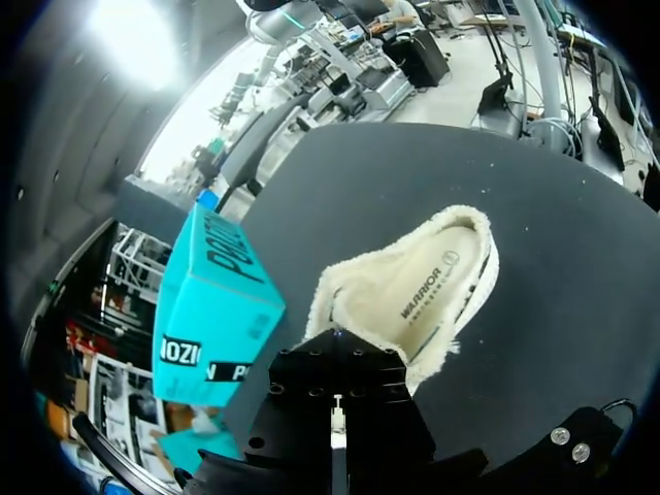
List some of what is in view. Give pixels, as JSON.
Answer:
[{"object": "insole", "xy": [429, 289]}]

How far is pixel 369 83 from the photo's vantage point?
56.13 inches

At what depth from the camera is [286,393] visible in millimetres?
65

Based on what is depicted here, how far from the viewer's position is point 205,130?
3691mm

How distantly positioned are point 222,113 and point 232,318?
1.630 metres

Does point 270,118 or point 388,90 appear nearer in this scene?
point 270,118

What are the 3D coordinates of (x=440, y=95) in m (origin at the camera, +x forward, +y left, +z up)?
(1.354, -0.901, 1.365)

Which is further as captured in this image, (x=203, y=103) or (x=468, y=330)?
(x=203, y=103)

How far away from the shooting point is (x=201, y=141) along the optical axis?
12.445 feet

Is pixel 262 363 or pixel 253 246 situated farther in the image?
pixel 253 246

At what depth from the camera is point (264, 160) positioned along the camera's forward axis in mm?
1093

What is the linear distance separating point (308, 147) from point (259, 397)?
57.0 cm

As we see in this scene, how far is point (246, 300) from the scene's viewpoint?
0.878 feet

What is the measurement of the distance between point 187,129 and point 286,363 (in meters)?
5.555

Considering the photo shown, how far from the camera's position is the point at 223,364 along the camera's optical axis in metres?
0.281

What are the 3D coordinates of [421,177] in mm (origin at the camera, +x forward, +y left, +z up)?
(256, -110, 98)

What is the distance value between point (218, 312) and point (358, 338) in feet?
0.743

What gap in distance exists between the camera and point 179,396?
250 millimetres
